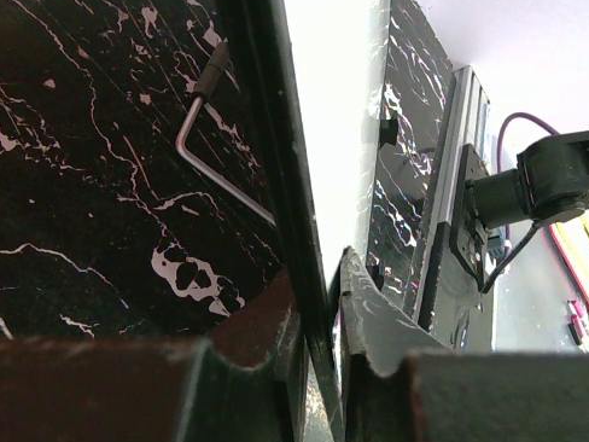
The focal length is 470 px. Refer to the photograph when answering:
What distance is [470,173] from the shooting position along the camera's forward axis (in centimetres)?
55.6

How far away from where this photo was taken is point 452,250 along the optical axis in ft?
1.57

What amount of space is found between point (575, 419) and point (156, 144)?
0.25m

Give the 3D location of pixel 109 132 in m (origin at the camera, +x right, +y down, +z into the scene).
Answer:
(-0.091, -0.044, 0.237)

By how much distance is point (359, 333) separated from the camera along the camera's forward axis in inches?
3.43

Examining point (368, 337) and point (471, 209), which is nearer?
point (368, 337)

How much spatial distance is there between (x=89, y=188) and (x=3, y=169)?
35 mm

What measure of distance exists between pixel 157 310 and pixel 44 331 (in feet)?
0.16

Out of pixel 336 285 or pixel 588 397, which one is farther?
pixel 336 285

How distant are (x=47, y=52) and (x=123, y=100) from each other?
39 mm

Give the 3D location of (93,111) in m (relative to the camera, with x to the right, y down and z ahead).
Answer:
(-0.097, -0.053, 0.233)

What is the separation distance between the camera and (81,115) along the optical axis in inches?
8.98

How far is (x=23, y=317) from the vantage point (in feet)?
0.62

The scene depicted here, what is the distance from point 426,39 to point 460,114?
0.383ft

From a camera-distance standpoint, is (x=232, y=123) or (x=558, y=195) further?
(x=558, y=195)

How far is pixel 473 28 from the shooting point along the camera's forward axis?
0.71 metres

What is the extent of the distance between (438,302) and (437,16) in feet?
1.61

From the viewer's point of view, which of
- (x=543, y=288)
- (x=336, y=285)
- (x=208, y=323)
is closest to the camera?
(x=336, y=285)

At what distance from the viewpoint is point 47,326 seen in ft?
0.64

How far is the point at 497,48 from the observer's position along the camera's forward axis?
71.5 cm

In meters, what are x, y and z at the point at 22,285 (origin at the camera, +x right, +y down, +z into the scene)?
(-0.106, 0.025, 0.191)

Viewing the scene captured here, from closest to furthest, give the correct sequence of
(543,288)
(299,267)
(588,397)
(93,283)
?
1. (588,397)
2. (299,267)
3. (93,283)
4. (543,288)

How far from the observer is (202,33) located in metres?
0.30
